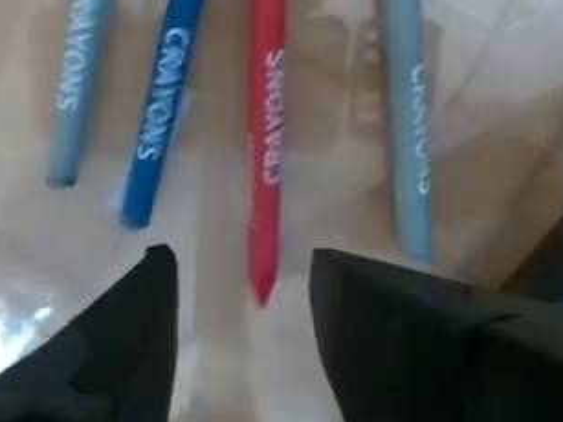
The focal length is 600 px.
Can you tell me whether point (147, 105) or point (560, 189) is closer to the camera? Point (147, 105)
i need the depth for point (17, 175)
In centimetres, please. 14.6 cm
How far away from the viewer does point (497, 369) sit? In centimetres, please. 6.8 cm
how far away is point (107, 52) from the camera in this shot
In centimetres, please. 13.3 cm
